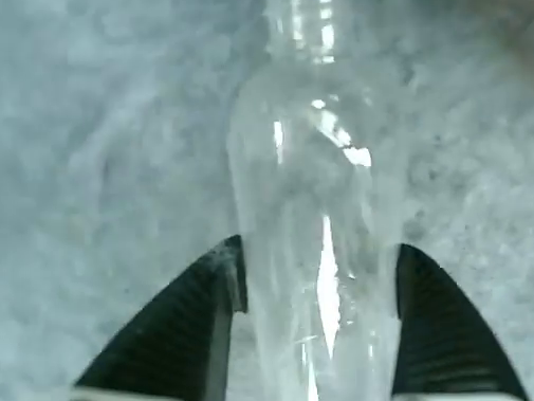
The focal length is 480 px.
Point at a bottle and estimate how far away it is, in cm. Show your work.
Pixel: (315, 145)
Edges: (236, 203), (396, 203)
Size in pixels = 396 - 236 = 160 px
Real size ~ 4.2 cm
Distance = focal length * real size / size in pixels = 480 * 4.2 / 160 = 12.6 cm
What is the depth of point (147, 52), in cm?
11.2
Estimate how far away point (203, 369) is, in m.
0.084
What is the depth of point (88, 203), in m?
0.130
